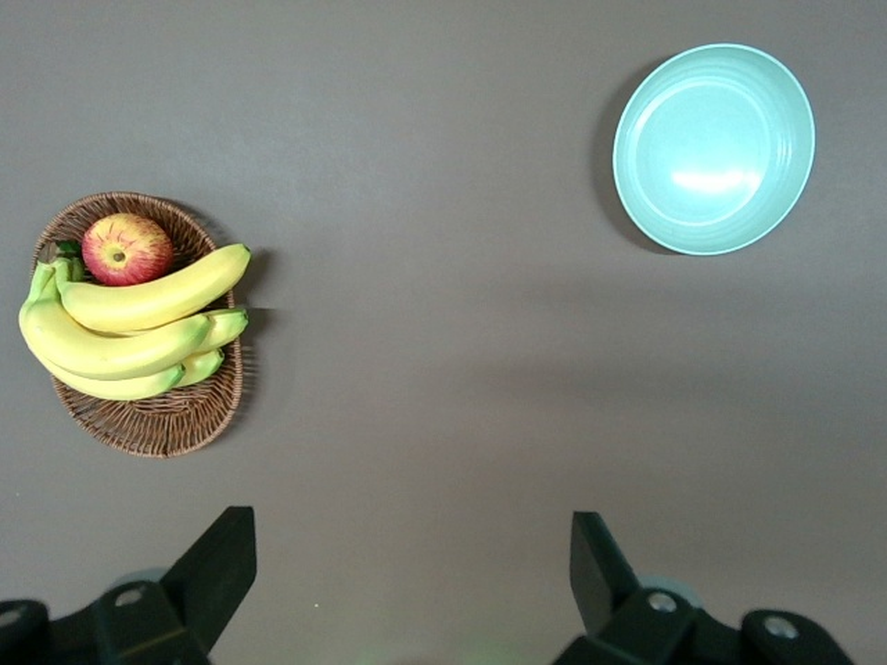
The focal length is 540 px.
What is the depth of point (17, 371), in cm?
59.0
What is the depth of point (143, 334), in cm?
49.1
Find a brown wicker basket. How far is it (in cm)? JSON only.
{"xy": [173, 423], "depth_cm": 58.8}
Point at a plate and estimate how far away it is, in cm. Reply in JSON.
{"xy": [715, 132], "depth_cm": 53.7}
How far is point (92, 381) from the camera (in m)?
0.499
